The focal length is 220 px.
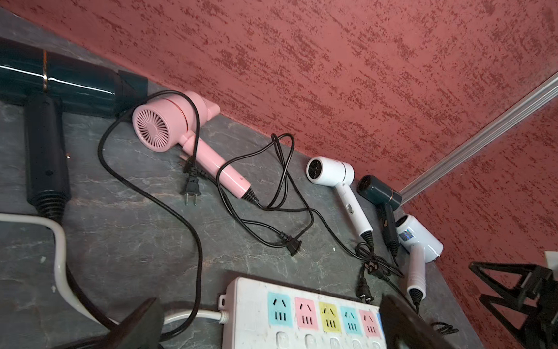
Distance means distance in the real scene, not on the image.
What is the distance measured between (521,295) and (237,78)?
1.954 feet

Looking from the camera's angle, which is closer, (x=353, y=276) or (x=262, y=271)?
(x=262, y=271)

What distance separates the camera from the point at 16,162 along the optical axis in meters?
0.230

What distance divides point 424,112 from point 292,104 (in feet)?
1.262

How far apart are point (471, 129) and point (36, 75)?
100.4cm

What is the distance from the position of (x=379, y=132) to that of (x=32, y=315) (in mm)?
740

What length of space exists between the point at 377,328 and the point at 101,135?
494 mm

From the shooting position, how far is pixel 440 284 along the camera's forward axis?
626 millimetres

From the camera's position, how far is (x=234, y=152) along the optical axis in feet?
1.534

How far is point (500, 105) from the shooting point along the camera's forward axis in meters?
0.678

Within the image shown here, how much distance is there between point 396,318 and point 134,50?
1.862ft

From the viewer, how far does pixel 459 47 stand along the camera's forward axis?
536 millimetres

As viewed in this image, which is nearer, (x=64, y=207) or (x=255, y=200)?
(x=64, y=207)

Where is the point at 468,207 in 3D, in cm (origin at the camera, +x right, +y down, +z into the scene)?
(60.1, 10.0, 72.6)

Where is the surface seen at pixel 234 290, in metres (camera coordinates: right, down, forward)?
(-0.052, 0.128, 0.255)

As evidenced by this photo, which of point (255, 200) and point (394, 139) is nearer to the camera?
point (255, 200)

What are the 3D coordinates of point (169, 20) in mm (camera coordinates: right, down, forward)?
(-207, -270, 418)

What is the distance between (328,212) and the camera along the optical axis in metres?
0.530

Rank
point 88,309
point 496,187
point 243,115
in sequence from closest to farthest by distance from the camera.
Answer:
point 88,309 → point 243,115 → point 496,187

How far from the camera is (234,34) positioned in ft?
1.472

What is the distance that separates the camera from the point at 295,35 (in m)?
0.464

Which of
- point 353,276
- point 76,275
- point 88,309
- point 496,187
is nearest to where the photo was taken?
point 88,309

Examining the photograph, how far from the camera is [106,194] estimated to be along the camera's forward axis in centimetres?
26.4
